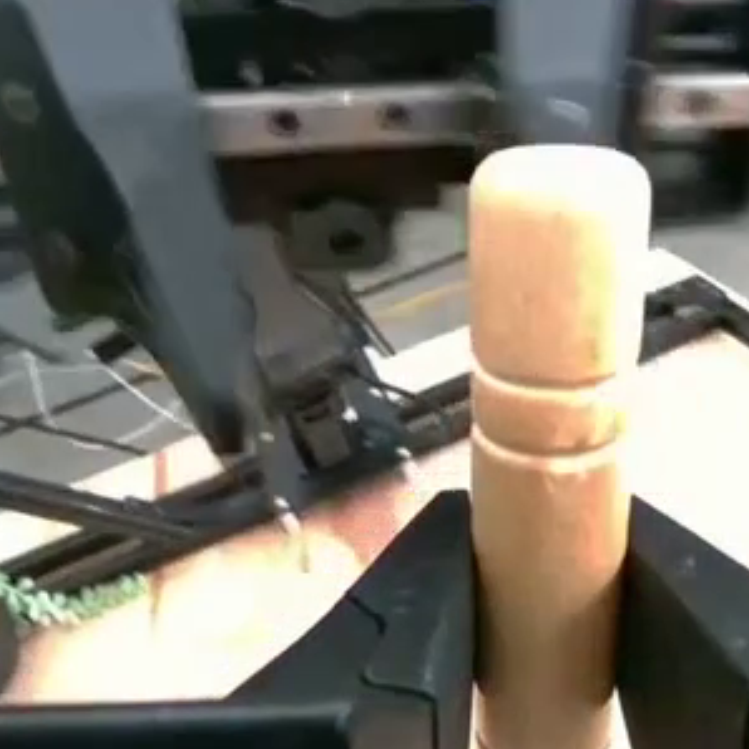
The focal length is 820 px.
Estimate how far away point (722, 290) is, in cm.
75.9
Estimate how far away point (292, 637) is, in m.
0.568
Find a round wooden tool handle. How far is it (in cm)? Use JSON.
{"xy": [559, 214], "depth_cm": 7.1}
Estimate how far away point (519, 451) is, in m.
0.080
